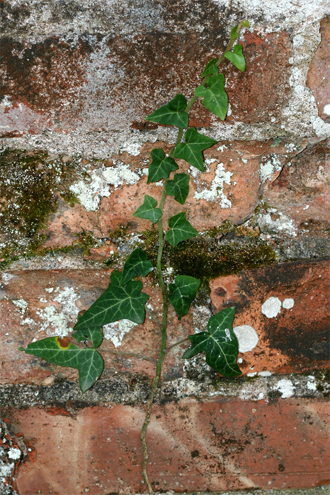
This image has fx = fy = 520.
### Tell me how long the ivy leaf @ (69, 358) is, end to end. No need to be exact.
52 mm

### Please tell me how long the ivy stem @ (163, 289) is. No need to be exact.
294 mm

### Give me the depth of the ivy leaf @ (69, 358). No need to be exact.
315 mm

### Measure longest side of the ivy plant. No need to be exact.
286 mm

